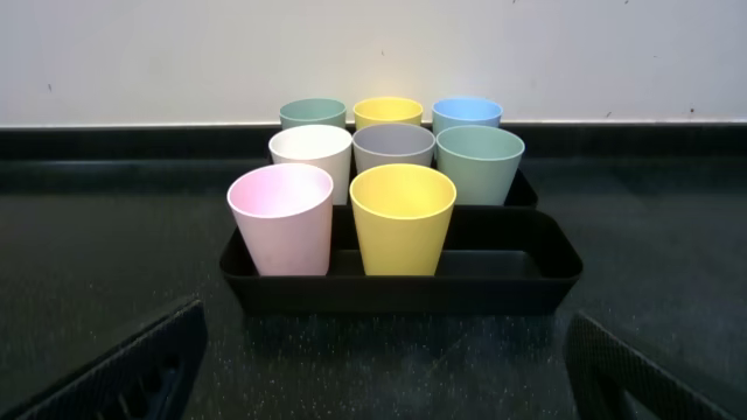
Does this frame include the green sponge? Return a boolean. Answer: false
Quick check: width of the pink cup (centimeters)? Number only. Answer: 6.6
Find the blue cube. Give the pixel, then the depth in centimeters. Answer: no blue cube in this image
